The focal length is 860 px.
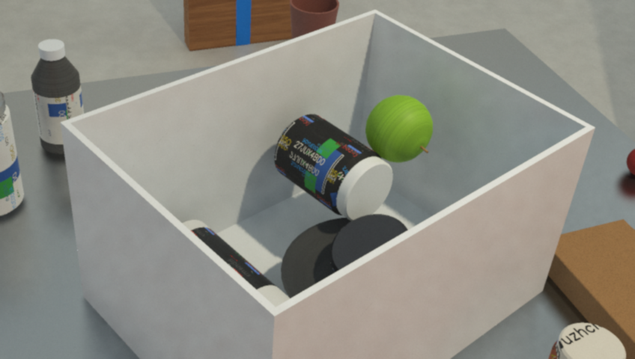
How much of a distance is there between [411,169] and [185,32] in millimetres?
1894

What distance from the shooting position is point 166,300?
0.737 m

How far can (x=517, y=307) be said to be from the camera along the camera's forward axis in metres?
0.930

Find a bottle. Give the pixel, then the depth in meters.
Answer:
[55,93], 1.042 meters

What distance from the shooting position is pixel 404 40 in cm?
96.8

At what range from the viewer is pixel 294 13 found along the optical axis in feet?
4.083

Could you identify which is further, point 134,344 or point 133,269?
point 134,344

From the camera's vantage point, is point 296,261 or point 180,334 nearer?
point 180,334

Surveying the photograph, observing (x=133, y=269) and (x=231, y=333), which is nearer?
(x=231, y=333)

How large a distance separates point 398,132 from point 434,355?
0.228m

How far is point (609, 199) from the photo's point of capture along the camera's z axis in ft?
3.619

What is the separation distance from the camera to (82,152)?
756mm

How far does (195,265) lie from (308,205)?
0.388m

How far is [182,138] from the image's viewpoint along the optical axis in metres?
0.876

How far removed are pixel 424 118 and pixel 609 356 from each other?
0.302 m

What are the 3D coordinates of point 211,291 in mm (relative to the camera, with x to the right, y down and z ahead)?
(-82, 86, 663)

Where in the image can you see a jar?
(332, 167)

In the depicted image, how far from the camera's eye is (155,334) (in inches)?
30.97

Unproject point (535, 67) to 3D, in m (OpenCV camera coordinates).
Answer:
(0.347, -0.178, 1.366)
